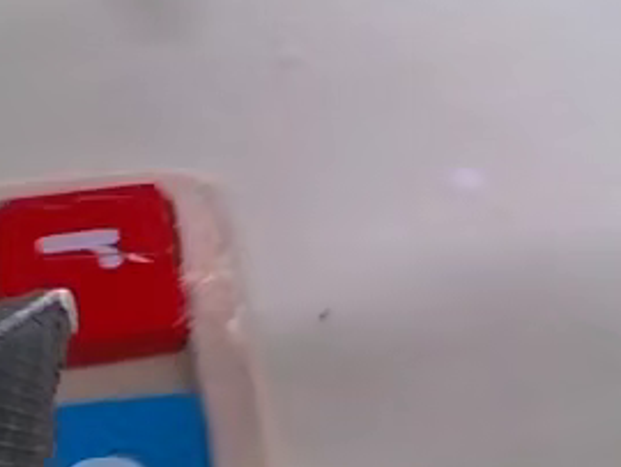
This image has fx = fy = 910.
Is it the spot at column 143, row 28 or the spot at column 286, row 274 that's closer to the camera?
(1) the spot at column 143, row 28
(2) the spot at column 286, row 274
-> (2)
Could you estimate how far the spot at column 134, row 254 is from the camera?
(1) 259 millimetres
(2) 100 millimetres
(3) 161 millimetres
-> (3)
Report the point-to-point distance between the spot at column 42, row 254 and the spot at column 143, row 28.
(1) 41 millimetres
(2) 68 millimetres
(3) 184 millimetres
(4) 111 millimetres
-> (2)
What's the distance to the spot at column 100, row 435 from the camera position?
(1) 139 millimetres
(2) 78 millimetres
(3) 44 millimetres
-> (1)
